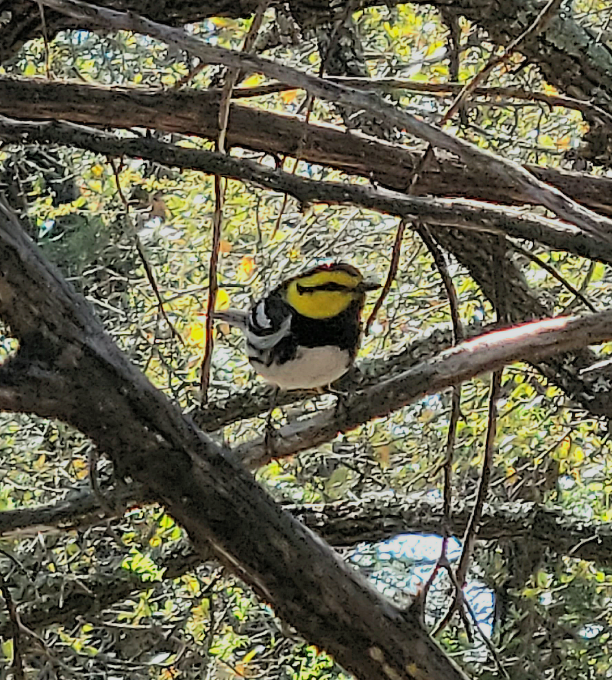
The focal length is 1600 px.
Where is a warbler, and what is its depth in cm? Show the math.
Pixel: (305, 326)
Edge pixels: (253, 366), (371, 281)
Apparent span = √((371 - 253)² + (366 - 281)²) = 145 px
True span ≈ 5.9 cm
Depth = focal length × true span / apparent span = 1600 × 5.9 / 145 = 65.1 cm
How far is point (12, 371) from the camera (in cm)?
52.4
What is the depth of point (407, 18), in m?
0.821
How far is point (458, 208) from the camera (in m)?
0.523
